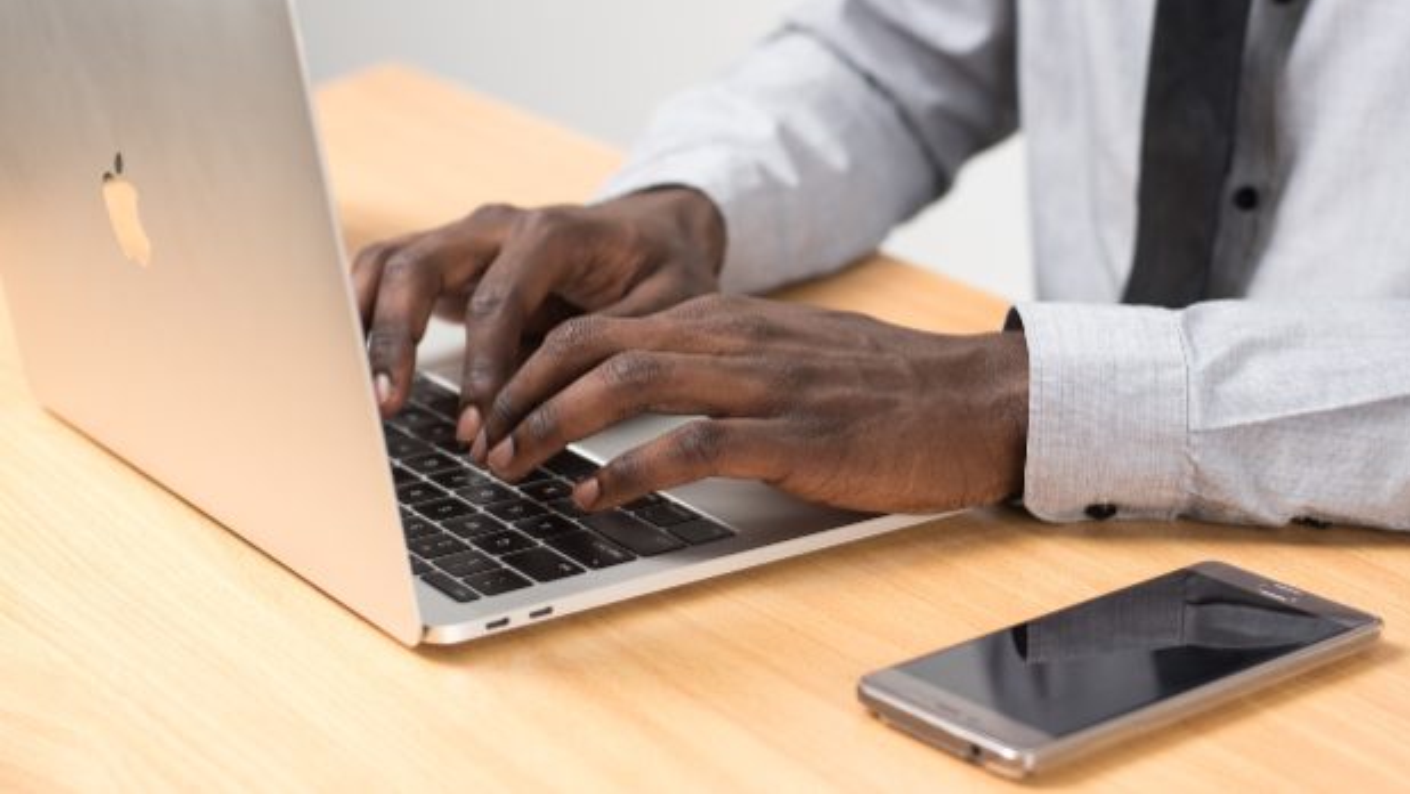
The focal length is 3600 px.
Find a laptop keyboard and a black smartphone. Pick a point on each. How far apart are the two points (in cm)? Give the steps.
Laptop keyboard: at (519, 514), depth ≈ 108.2 cm
Black smartphone: at (1114, 667), depth ≈ 99.2 cm
Difference in the image plane ≈ 17.7 cm
Depth difference = 108.2 - 99.2 = 9.0 cm
Total distance = √(difference in the image plane² + depth difference²) = √(17.7² + 9.0²) = 19.9 cm
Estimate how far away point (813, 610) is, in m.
1.044
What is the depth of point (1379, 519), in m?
1.100
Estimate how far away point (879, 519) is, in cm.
109.8
